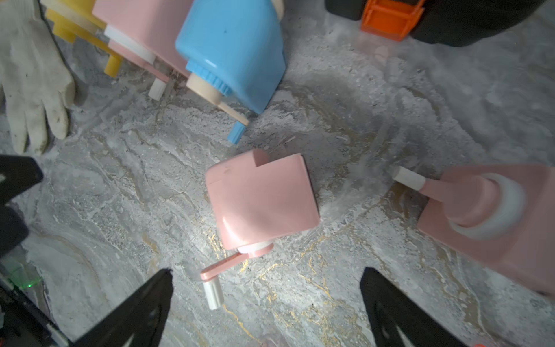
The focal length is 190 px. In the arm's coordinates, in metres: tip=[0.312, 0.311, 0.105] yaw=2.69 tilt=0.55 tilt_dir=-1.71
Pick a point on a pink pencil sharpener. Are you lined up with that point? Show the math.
Pink pencil sharpener: pixel (261, 201)
Spot straight below the gripper: (289, 232)
Error right in the picture ≈ -0.015 m
Error up in the picture ≈ 0.031 m
Picture right, in the arm's axes = (cos(yaw), sin(yaw)) = (cos(2.69), sin(2.69)) = (-0.900, 0.436)
Picture up, in the arm's axes = (-sin(yaw), cos(yaw)) = (-0.436, -0.900)
Move = error right * picture right + error up * picture up = -0.015 * (-0.900, 0.436) + 0.031 * (-0.436, -0.900) = (0.000, -0.034) m
Target = tip + move = (0.312, 0.311) + (0.000, -0.034) = (0.312, 0.277) m
Distance to move = sqrt(0.000^2 + (-0.034)^2) = 0.034 m
Lined up (within 0.02 m)? 0.034 >= 0.02, so no
